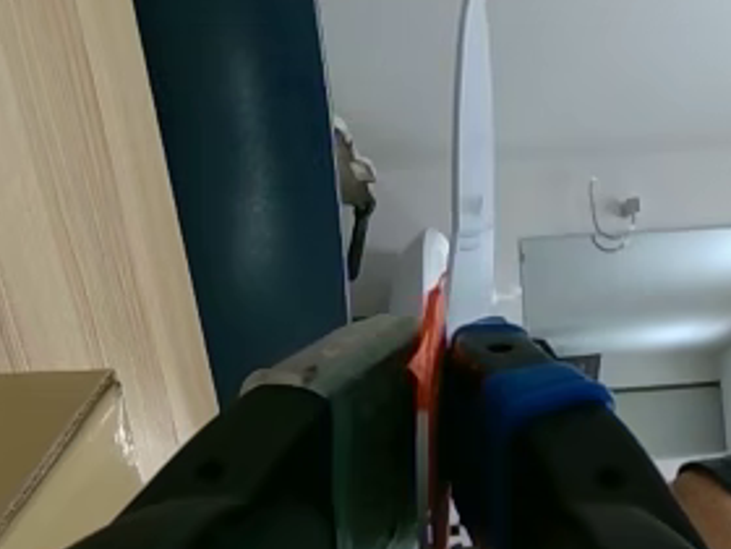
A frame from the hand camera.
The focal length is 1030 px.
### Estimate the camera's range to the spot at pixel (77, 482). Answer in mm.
Approx. 205 millimetres

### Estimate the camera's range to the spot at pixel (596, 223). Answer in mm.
Approx. 2926 millimetres

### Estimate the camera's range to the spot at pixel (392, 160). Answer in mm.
Approx. 2934 millimetres

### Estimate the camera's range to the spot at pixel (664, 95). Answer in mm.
Approx. 2543 millimetres

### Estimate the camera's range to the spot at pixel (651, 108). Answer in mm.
Approx. 2620 millimetres

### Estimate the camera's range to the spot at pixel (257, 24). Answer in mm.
Approx. 637 millimetres

